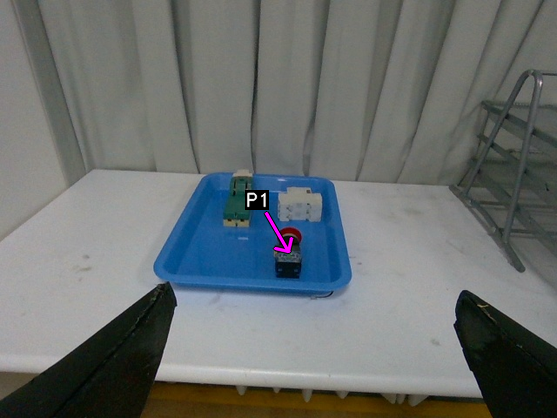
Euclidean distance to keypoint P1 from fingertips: 0.385 m
